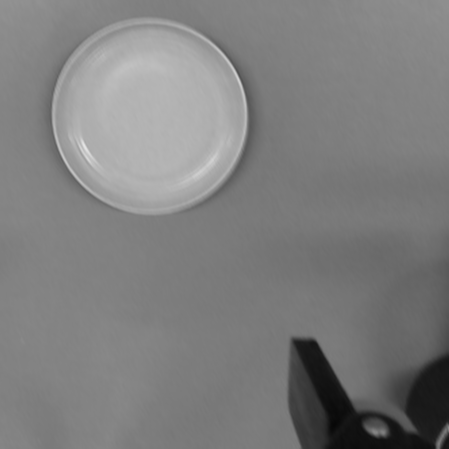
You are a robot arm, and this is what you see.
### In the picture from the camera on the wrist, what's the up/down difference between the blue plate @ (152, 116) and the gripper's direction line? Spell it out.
Up by sixty millimetres.

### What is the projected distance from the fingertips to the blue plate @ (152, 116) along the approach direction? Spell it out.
Three hundred ninety-six millimetres.

